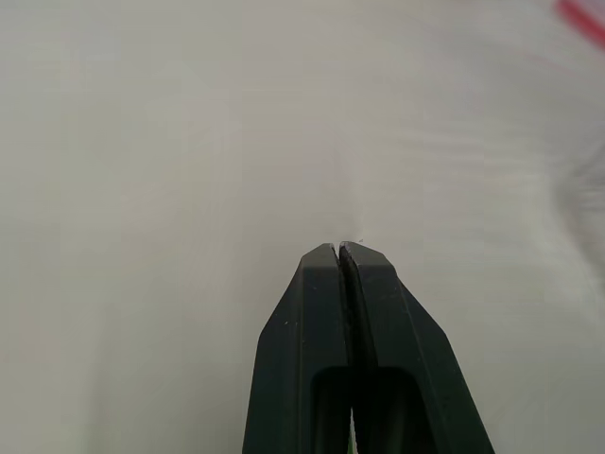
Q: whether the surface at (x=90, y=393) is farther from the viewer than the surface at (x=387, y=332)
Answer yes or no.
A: Yes
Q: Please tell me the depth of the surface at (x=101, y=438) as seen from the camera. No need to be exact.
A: About 9 centimeters
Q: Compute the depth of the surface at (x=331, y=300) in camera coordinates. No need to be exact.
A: About 7 centimeters
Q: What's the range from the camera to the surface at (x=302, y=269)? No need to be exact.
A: About 7 centimeters
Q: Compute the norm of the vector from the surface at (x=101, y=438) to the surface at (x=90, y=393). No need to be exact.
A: About 1 centimeter
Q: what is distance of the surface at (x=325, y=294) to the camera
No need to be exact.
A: About 7 centimeters
